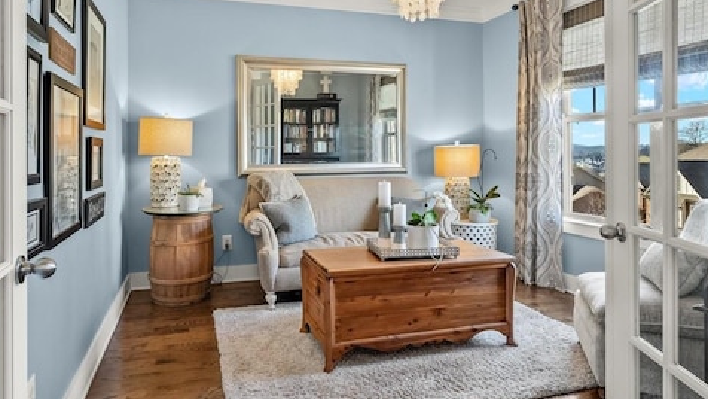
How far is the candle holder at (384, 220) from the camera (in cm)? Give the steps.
Opposite edges: (385, 206), (384, 238)
True size ≈ 19.2 cm
Size in pixels = √((385 − 384)² + (238 − 206)²) = 32 px
Focal length ≈ 460 px
Depth = focal length × true size ÷ size in pixels = 460 × 19.2 ÷ 32 = 276.0 cm
